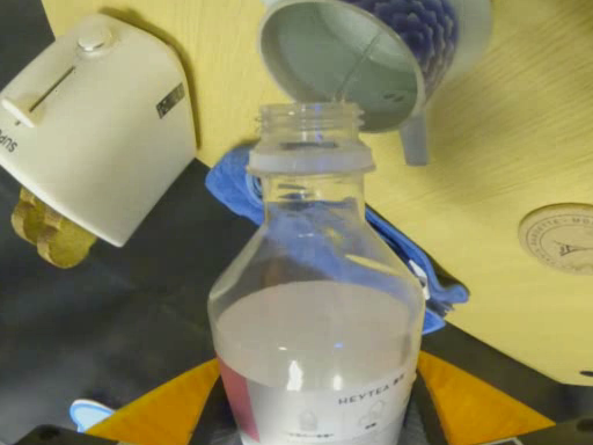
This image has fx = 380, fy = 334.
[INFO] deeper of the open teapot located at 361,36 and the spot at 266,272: the open teapot located at 361,36
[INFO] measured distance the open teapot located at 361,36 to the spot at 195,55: 19.2 cm
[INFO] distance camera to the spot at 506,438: 6.6 cm
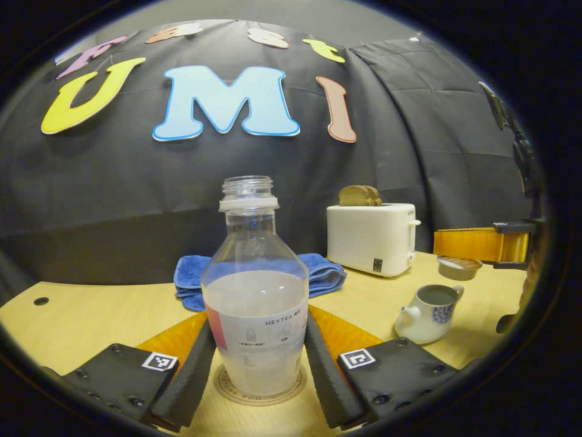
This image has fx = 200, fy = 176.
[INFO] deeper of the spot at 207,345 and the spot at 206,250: the spot at 206,250
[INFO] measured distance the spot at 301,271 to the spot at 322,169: 50.3 cm
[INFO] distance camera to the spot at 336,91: 57.7 cm
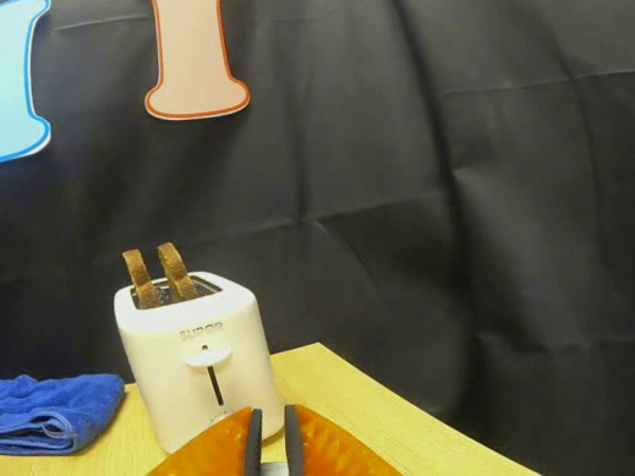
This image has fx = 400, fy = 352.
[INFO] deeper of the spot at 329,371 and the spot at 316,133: the spot at 316,133
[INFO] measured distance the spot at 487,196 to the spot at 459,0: 33.4 cm
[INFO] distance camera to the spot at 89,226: 44.2 cm
